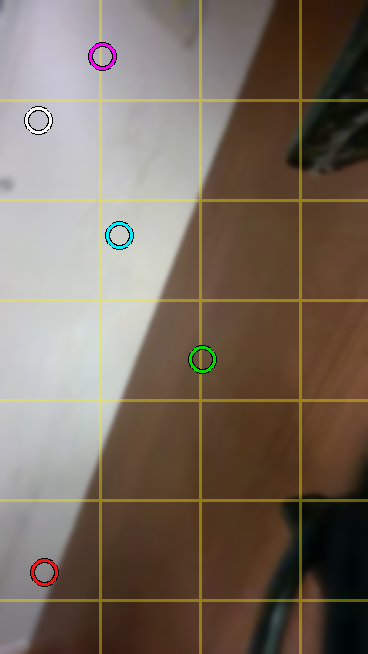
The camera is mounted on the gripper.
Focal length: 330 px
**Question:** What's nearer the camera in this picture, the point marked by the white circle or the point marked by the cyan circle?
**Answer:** Of the point marked by the white circle and the point marked by the cyan circle, the camera is closer to the point marked by the white circle.

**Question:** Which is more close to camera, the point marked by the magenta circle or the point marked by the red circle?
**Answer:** Depth-wise, of the point marked by the magenta circle and the point marked by the red circle, the nearer is the point marked by the magenta circle.

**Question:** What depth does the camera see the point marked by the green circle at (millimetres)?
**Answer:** The estimated depth of the point marked by the green circle from the camera is 578 millimeters.

